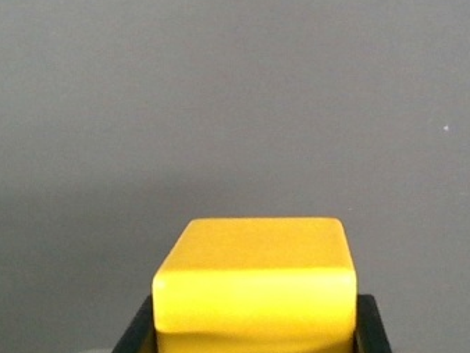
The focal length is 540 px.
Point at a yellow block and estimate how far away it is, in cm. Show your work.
Pixel: (255, 293)
Edge pixels: (157, 336), (352, 336)
Size in pixels = 352 − 157 = 195 px
Physical size ≈ 4.7 cm
Depth = focal length × physical size ÷ size in pixels = 540 × 4.7 ÷ 195 = 13.0 cm
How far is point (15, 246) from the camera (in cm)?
56.9
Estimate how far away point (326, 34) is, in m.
0.509
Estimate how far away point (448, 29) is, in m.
0.506
